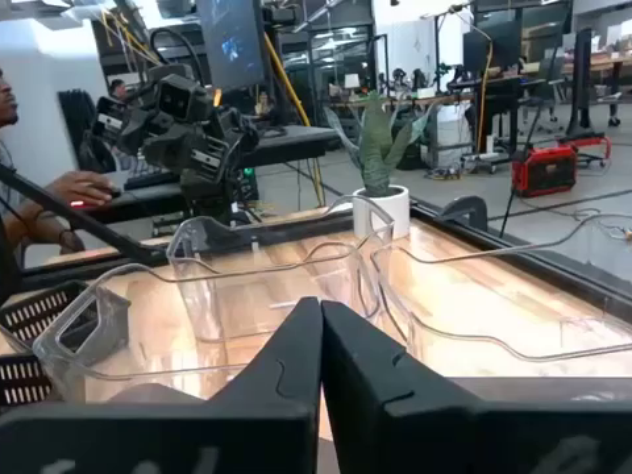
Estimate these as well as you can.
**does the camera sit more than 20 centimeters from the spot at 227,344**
yep

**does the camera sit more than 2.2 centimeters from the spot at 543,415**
yep

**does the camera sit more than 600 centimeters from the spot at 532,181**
nope

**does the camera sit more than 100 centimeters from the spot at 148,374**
nope

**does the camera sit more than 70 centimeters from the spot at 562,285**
nope

